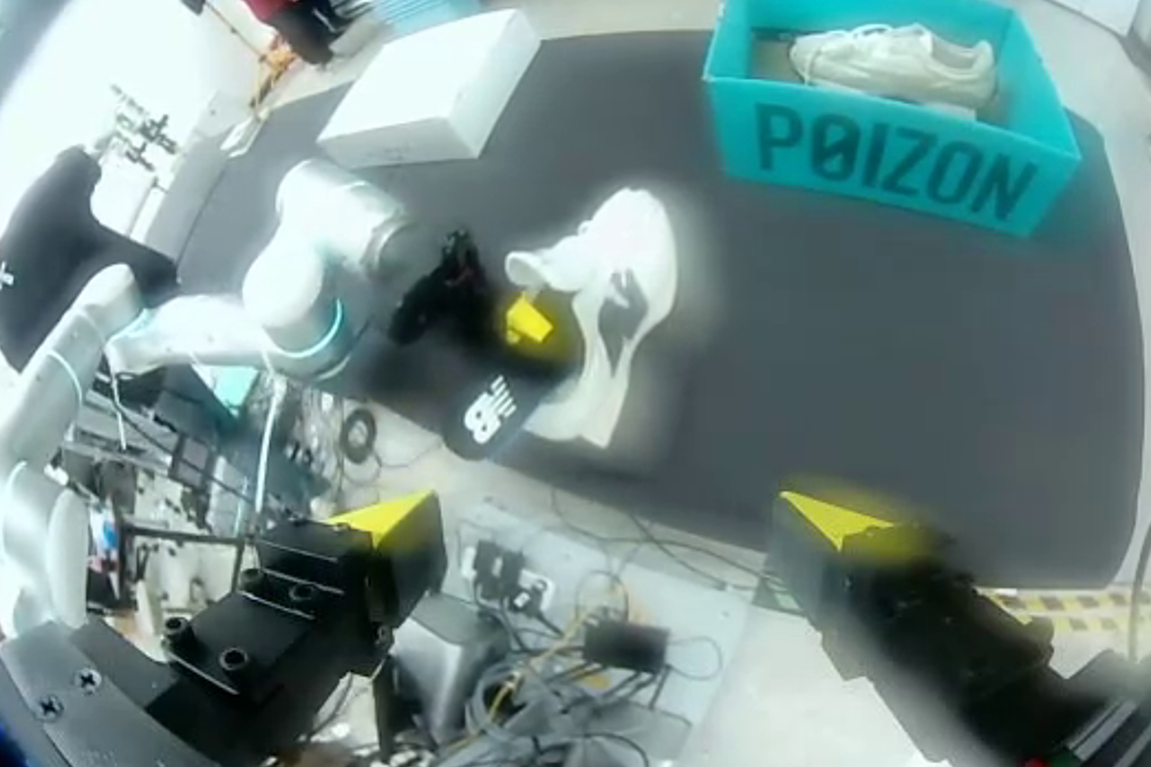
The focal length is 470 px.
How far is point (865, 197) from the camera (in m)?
0.47
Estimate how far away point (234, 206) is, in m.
1.03
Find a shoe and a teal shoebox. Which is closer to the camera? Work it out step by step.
Shoe: pixel (616, 269), depth ≈ 44.1 cm
Teal shoebox: pixel (997, 170), depth ≈ 32.8 cm
Compare the depths: 32.8 < 44.1
Closer to the camera: teal shoebox
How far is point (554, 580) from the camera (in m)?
1.04
